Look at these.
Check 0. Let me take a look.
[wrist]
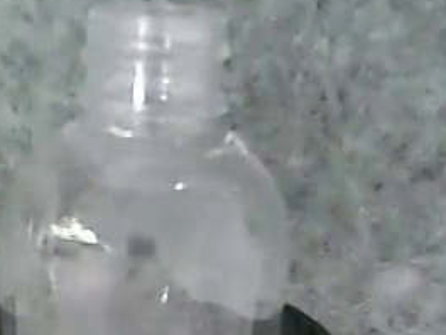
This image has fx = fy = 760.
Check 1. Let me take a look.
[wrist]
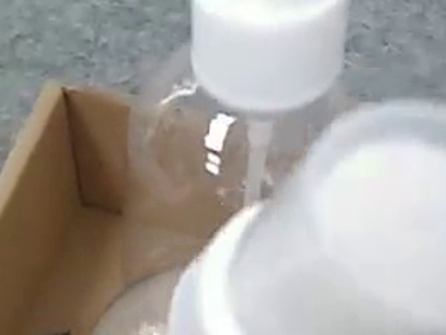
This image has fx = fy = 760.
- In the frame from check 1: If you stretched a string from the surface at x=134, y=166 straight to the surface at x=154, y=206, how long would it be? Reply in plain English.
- The real-world distance between the surface at x=134, y=166 and the surface at x=154, y=206 is approximately 1 cm.
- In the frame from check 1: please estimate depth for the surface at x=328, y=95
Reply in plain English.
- The distance from the camera to the surface at x=328, y=95 is 13 cm.
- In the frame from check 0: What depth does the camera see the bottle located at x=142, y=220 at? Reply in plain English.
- The range from the camera to the bottle located at x=142, y=220 is 12 cm.
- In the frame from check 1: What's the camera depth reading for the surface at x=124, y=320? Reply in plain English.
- The camera sees the surface at x=124, y=320 at a depth of 11 cm.
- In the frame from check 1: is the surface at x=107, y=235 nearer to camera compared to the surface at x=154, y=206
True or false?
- False.
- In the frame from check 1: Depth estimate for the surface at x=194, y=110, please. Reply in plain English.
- The estimated depth of the surface at x=194, y=110 from the camera is 13 cm.
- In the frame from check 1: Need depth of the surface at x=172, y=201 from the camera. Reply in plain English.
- The picture puts the surface at x=172, y=201 at a depth of 15 cm.
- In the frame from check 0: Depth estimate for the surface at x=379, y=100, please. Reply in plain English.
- The distance between the lens and the surface at x=379, y=100 is 13 cm.
